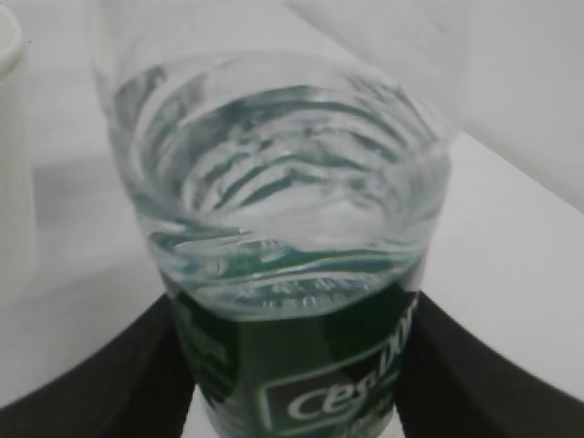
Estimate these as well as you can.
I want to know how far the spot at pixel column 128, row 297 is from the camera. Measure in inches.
9.9
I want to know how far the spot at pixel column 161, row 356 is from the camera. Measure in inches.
3.3
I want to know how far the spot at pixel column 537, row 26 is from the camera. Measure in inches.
16.0
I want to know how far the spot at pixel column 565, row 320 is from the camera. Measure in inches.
12.1
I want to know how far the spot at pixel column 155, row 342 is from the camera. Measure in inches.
3.3
